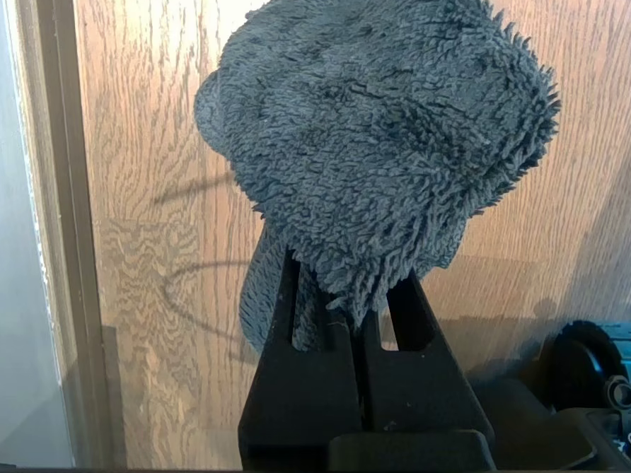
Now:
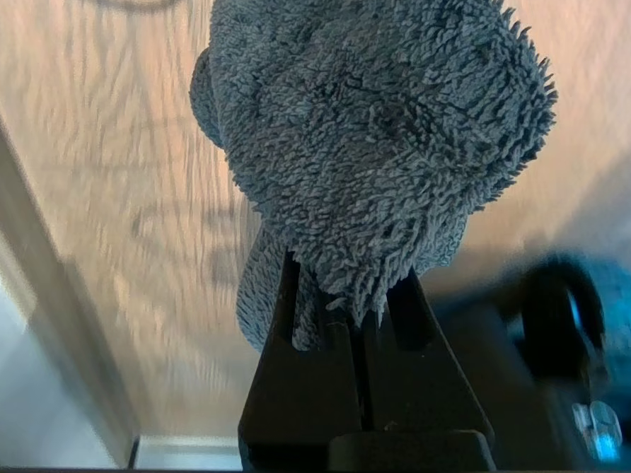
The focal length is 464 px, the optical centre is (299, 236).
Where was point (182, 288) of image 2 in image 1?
[209, 367]
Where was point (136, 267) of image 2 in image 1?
[170, 340]
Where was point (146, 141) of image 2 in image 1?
[198, 203]
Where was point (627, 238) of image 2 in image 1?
out of view
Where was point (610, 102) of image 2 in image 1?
[575, 166]
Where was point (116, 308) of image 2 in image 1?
[142, 394]
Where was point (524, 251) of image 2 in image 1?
[537, 321]
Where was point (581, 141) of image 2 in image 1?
[561, 202]
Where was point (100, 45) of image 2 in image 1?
[176, 121]
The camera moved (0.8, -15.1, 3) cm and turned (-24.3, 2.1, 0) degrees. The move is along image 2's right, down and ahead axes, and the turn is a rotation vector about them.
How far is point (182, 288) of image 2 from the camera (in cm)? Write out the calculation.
Same point in image 1: (209, 367)
Lens distortion: small
Without the rotation = (209, 367) rotated by (24.3, -2.1, 0) degrees = (194, 167)
Parallax in y = 167 − 288 = -121 px
Pixels from centre = 167 − 236 = -69 px
Depth = (focal length × move down − pixels from centre × move ahead) ÷ parallax = (464 × (-15.1) − (-69) × 3) ÷ (-121) = (-7006.4 − (-207)) ÷ (-121) = -6799.4 ÷ (-121) = 56.2 cm
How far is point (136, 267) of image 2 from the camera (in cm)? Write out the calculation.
Same point in image 1: (170, 340)
Lens distortion: small
Without the rotation = (170, 340) rotated by (24.3, -2.1, 0) degrees = (152, 140)
Parallax in y = 140 − 267 = -127 px
Pixels from centre = 140 − 236 = -96 px
Depth = (focal length × move down − pixels from centre × move ahead) ÷ parallax = (464 × (-15.1) − (-96) × 3) ÷ (-127) = (-7006.4 − (-288)) ÷ (-127) = -6718.4 ÷ (-127) = 52.9 cm
